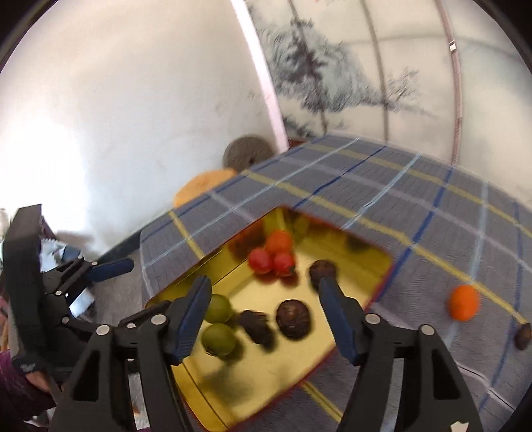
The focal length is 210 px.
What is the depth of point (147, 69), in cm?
98.6
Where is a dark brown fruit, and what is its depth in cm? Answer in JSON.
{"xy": [292, 317], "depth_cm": 18.2}
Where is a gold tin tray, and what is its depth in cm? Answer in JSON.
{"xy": [222, 393], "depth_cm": 15.3}
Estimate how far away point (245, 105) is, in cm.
151.6
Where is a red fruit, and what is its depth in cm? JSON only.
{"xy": [259, 260], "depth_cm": 25.0}
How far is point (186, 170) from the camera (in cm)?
154.0
